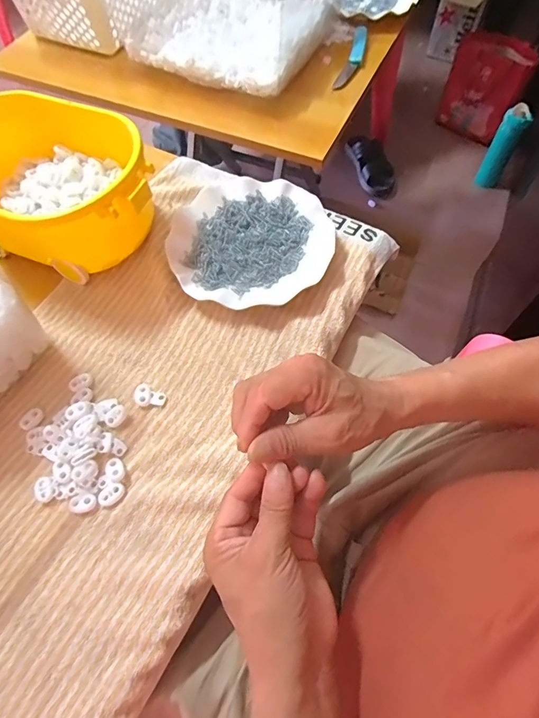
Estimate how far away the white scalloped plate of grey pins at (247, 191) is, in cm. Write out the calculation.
Edges: (164, 244), (335, 244)
Physical size ≈ 19.5 cm
Size in the image = 335 - 164 = 171 px
Focal length ≈ 410 px
Depth = focal length · physical size / size in the image = 410 · 19.5 / 171 = 46.8 cm
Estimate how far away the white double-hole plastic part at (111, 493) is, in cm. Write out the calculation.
Edges: (122, 483), (100, 506)
Physical size ≈ 2.7 cm
Size in the image = √((122 - 100)² + (506 - 483)²) = 32 px
Depth = focal length · physical size / size in the image = 410 · 2.7 / 32 = 34.6 cm
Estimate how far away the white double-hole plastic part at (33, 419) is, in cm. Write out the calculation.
Edges: (40, 409), (23, 430)
Physical size ≈ 2.5 cm
Size in the image = √((40 - 23)² + (430 - 409)²) = 27 px
Depth = focal length · physical size / size in the image = 410 · 2.5 / 27 = 38.0 cm
